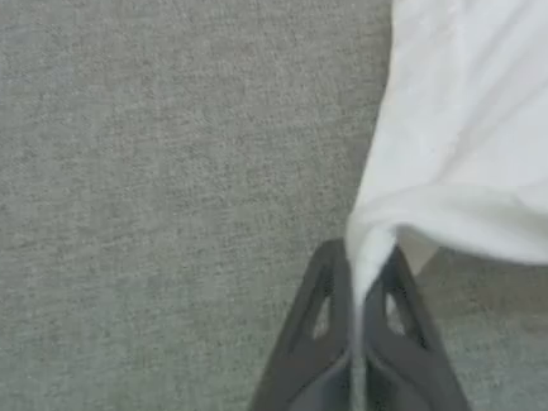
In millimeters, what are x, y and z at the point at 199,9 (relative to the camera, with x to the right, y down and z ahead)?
(-21, -57, 183)

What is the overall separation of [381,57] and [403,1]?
0.017m

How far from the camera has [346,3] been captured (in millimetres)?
178

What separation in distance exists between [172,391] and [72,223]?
0.050 meters

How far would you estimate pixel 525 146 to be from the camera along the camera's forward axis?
128 mm

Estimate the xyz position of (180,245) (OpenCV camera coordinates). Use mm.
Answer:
(-22, 10, 148)

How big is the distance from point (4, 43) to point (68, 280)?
8.1 cm

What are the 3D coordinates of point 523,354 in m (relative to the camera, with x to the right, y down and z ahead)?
(0.053, 0.032, 0.126)

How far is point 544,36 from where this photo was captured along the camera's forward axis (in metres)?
0.152

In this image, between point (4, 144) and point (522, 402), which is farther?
point (4, 144)

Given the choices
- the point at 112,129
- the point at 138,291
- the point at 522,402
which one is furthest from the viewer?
the point at 112,129

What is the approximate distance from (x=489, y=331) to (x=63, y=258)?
0.325ft

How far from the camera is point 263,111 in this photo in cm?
16.2

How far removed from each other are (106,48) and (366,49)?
7.3cm

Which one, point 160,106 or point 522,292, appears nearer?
point 522,292

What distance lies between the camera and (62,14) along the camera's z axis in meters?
0.189

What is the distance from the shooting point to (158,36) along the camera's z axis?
180 mm

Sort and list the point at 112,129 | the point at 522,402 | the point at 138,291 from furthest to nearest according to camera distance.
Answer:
1. the point at 112,129
2. the point at 138,291
3. the point at 522,402

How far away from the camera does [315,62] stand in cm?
16.8

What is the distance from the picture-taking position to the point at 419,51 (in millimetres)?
155

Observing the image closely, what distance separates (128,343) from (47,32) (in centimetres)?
9.9

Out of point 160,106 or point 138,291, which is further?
point 160,106

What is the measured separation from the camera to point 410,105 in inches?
5.64
